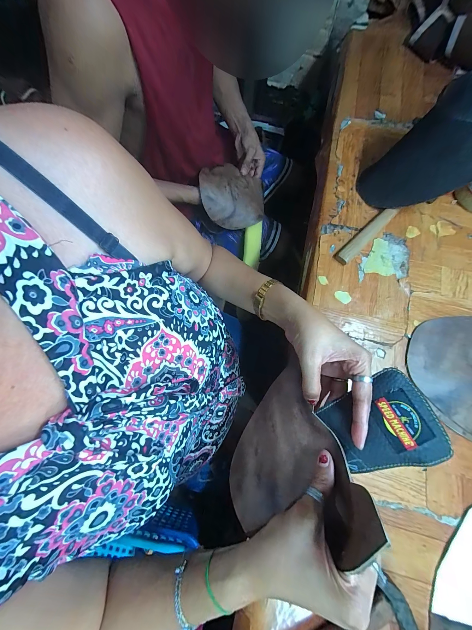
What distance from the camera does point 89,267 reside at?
167 millimetres

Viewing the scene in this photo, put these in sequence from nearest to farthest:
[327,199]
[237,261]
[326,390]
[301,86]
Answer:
[326,390], [237,261], [327,199], [301,86]

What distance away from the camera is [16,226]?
13.4 centimetres

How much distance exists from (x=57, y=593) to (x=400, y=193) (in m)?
0.674

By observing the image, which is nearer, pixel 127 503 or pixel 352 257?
pixel 127 503

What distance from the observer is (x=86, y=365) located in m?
0.160

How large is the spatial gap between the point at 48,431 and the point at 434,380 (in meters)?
0.467

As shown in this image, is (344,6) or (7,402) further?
(344,6)

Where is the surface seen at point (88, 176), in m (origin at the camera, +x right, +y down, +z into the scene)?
(-0.100, -0.094, 0.162)

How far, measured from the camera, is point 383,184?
0.431 m

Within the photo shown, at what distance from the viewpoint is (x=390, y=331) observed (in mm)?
393

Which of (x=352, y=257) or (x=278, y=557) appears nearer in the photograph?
(x=278, y=557)

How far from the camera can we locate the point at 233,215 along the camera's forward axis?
0.617 metres

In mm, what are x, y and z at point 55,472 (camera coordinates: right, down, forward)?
(-123, 107, 162)

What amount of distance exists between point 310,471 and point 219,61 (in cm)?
63.0

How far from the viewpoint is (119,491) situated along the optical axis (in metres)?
0.205

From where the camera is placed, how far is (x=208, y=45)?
0.403 metres

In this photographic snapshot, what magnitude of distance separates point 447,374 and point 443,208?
1.056ft

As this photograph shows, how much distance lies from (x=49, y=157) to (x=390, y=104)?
2.539 ft

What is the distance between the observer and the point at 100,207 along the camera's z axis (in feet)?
0.568

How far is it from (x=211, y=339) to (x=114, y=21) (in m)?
0.458

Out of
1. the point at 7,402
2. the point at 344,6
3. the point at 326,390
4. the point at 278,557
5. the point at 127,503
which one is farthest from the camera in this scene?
the point at 344,6

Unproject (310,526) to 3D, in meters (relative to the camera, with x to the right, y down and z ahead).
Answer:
(0.063, 0.179, 0.201)
